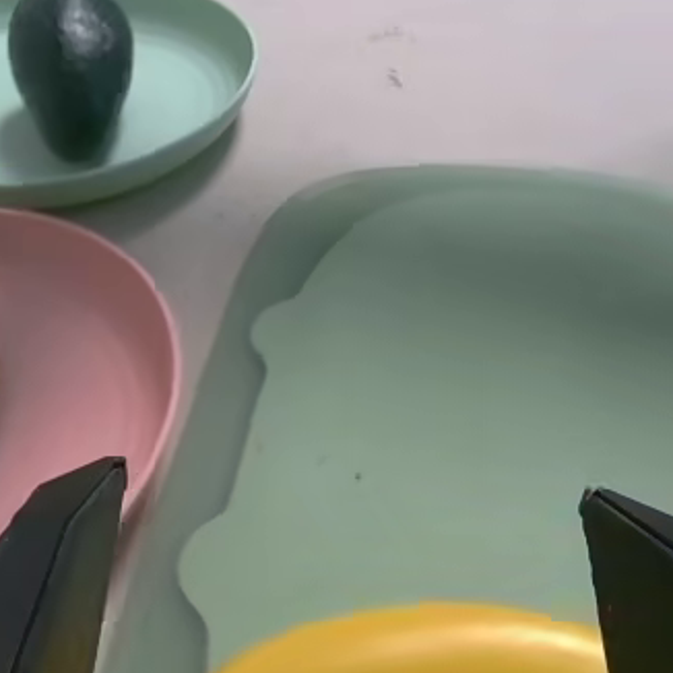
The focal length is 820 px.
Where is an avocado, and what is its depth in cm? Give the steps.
Location: (69, 34)
Opposite edges: (13, 69), (131, 69)
Span in the image = 131 − 13 = 118 px
Real span ≈ 4.6 cm
Distance = focal length × real span ÷ span in the image = 820 × 4.6 ÷ 118 = 32.0 cm
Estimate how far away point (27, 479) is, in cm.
24.4
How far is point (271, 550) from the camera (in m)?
0.224
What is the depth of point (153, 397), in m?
0.247
